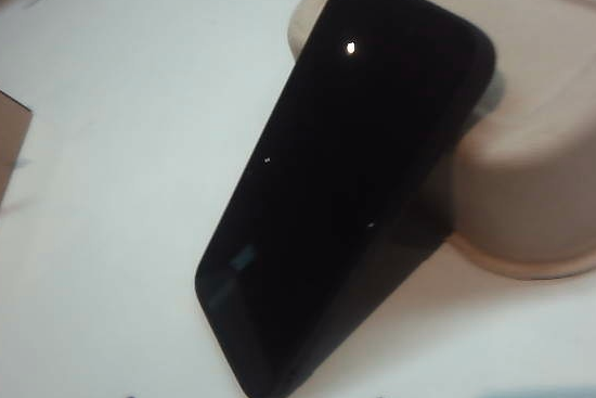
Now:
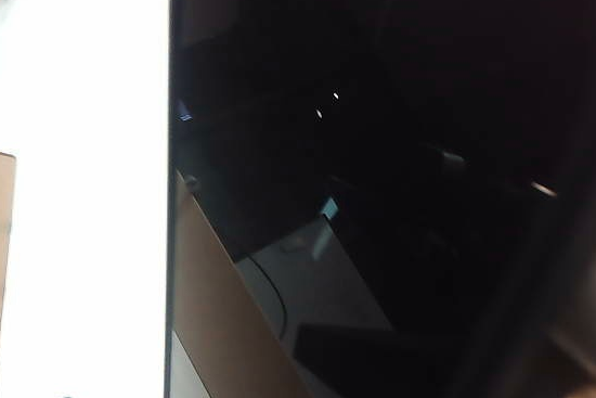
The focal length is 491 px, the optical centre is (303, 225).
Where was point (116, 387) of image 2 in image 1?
[132, 277]
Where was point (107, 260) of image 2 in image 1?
[138, 194]
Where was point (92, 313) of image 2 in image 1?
[114, 230]
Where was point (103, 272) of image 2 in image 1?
[131, 202]
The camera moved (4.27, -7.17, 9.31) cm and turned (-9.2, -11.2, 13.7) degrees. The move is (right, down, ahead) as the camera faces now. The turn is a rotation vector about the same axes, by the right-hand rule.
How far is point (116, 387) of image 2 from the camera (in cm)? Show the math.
In image 1: (132, 277)
Lens distortion: small
With the camera's turn undone = (132, 277) rotated by (9.2, 11.2, -13.7) degrees = (241, 224)
Shift in y = 224 − 387 = -163 px
Pixels from centre = 224 − 225 = -1 px
Depth = (focal length × move down − pixels from centre × move ahead) / shift = (491 × (-7.17) − (-1) × 9.31) / (-163) = (-3520.47 − (-9.31)) / (-163) = -3511.16 / (-163) = 21.5 cm
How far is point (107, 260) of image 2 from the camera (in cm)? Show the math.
In image 1: (138, 194)
Lens distortion: small
With the camera's turn undone = (138, 194) rotated by (9.2, 11.2, -13.7) degrees = (225, 145)
Shift in x = 225 − 107 = 118 px
Pixels from centre = 225 − 303 = -78 px
Depth = (focal length × move right − pixels from centre × move ahead) / shift = (491 × 4.27 − (-78) × 9.31) / 118 = (2096.57 − (-726.18)) / 118 = 2822.75 / 118 = 23.9 cm
